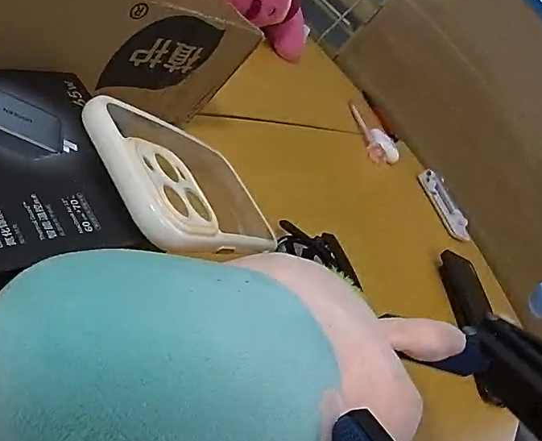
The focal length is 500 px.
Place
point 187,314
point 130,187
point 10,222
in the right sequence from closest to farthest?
point 187,314
point 10,222
point 130,187

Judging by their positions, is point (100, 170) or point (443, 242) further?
point (443, 242)

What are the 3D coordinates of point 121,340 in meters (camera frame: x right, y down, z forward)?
(-0.031, 0.025, 0.097)

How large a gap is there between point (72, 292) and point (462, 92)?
0.777 metres

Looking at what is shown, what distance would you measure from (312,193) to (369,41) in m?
0.522

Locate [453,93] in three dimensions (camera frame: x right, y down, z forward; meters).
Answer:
(0.310, -0.207, 0.759)

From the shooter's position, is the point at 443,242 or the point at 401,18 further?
the point at 401,18

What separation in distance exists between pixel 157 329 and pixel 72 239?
6.9cm

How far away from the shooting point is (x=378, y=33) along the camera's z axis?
2.670 feet

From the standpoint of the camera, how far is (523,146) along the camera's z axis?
2.325 feet

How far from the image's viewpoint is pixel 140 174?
17.8 cm

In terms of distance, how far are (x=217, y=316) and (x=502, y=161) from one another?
29.13 inches

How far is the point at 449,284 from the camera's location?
504 mm

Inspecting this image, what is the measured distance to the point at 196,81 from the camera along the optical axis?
29.6 cm

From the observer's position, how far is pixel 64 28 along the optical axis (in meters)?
0.196

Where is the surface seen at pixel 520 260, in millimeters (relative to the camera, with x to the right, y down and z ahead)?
(410, 51, 726)

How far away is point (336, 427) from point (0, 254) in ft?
0.351

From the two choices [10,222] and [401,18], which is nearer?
[10,222]

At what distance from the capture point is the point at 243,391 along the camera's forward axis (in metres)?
0.102

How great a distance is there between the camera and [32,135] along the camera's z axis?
0.560 ft

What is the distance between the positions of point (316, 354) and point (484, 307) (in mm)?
441

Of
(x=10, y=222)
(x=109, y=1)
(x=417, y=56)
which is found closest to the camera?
(x=10, y=222)

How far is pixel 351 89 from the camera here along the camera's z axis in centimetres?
77.0
